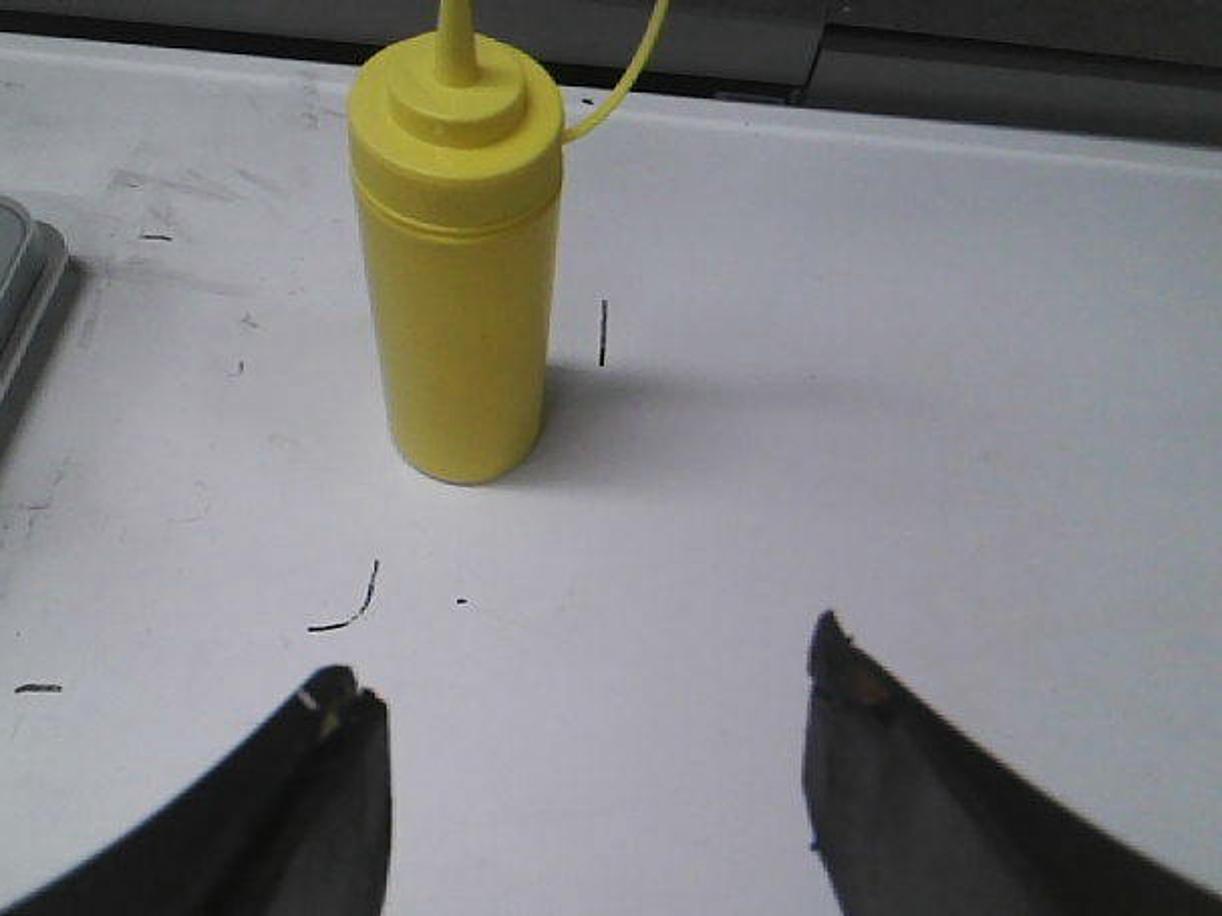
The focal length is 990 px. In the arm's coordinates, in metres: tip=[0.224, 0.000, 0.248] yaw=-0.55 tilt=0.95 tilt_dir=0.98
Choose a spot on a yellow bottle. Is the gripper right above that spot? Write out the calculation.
Yellow bottle: at (460, 131)
Going straight down, the gripper lands: below the image
Error right in the image ≈ -0.030 m
Error up in the image ≈ 0.182 m
Image right, in the arm's axes = (cos(yaw), sin(yaw)) = (cos(-0.55), sin(-0.55)) = (0.853, -0.523)
Image up, in the arm's axes = (-sin(yaw), cos(yaw)) = (0.523, 0.853)
Move = error right × image right + error up × image up = -0.030 × (0.853, -0.523) + 0.182 × (0.523, 0.853) = (0.070, 0.171) m
New position = tip + move = (0.224, 0.000) + (0.070, 0.171) = (0.294, 0.171) m
Length of the move = √(0.070² + 0.171²) = 0.185 m
Lined up (within 0.02 m)? 0.185 ≥ 0.02, so no
